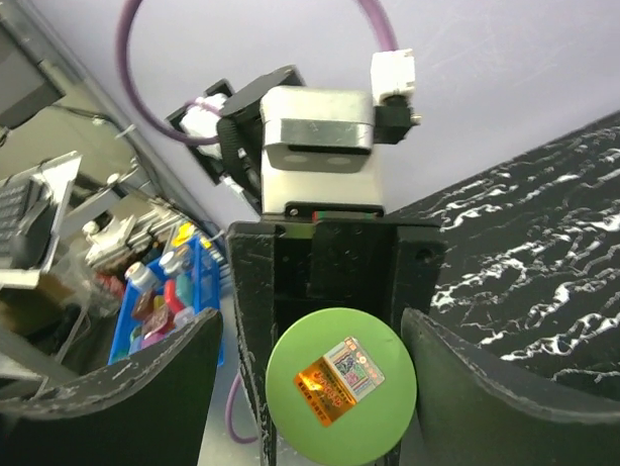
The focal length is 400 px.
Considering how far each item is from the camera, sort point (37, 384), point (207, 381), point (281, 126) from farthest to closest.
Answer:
1. point (37, 384)
2. point (281, 126)
3. point (207, 381)

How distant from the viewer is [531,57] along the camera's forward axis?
2.234ft

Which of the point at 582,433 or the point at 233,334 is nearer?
the point at 582,433

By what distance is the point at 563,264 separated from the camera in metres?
0.51

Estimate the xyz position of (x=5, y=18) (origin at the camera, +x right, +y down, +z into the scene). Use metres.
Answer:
(-0.310, -0.218, 0.407)

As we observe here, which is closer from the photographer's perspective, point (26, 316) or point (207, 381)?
point (207, 381)

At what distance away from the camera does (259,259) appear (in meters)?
0.18

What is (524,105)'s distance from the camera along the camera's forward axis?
733mm

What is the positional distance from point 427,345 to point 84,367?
1918 millimetres

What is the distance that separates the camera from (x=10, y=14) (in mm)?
463

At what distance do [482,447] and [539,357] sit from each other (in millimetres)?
442

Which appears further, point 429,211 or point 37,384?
point 37,384

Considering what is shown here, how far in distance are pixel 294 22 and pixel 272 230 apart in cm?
54.6

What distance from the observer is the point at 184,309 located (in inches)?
25.24

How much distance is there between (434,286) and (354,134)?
0.08 m

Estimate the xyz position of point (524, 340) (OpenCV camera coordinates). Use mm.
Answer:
(260, 130, 470)

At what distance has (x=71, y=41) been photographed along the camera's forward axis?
1.728 feet

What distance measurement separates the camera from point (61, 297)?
178.7 centimetres

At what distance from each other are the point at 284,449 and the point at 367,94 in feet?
1.65

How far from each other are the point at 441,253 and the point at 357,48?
563 millimetres

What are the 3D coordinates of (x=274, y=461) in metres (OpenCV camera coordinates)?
(-0.016, 0.104, 0.177)

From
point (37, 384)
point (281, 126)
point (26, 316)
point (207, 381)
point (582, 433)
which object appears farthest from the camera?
point (26, 316)

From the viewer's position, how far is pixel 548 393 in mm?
74
